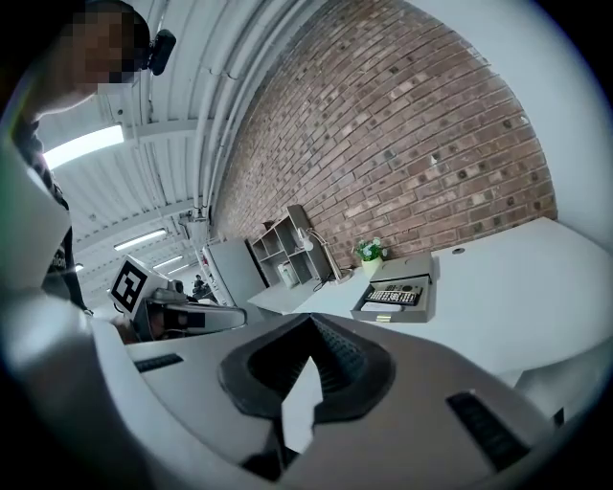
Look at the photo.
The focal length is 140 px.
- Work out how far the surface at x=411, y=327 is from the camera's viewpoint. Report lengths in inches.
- Close to 11.9 inches.
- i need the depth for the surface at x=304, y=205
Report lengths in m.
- Looks like 1.073 meters.
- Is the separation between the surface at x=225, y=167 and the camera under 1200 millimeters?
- No
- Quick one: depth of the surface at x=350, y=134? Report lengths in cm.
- Close to 66.2 centimeters.
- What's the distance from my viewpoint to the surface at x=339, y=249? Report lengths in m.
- 0.997 meters, roughly.
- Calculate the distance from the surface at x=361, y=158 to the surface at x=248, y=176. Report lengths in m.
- I get 1.272 meters.
